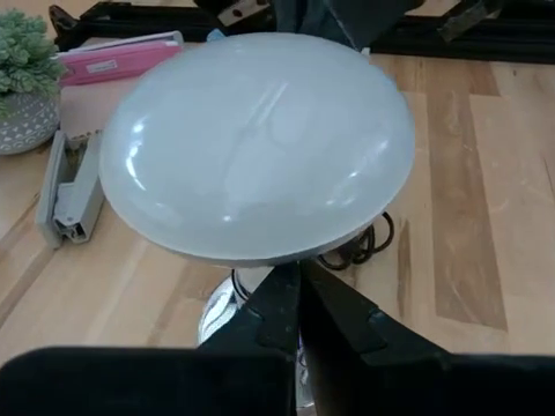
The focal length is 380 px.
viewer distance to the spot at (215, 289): 11 inches
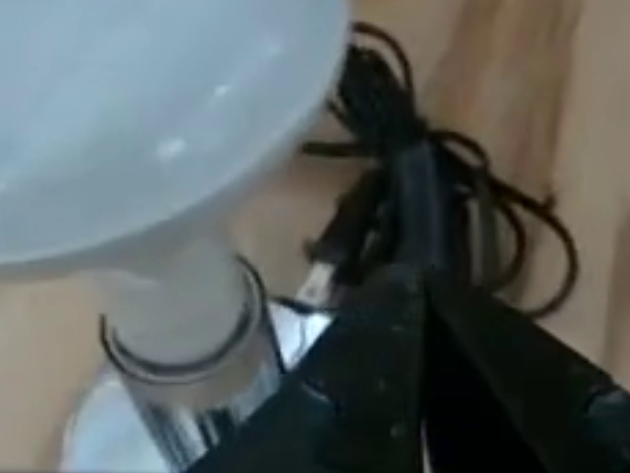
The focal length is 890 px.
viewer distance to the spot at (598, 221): 12 inches
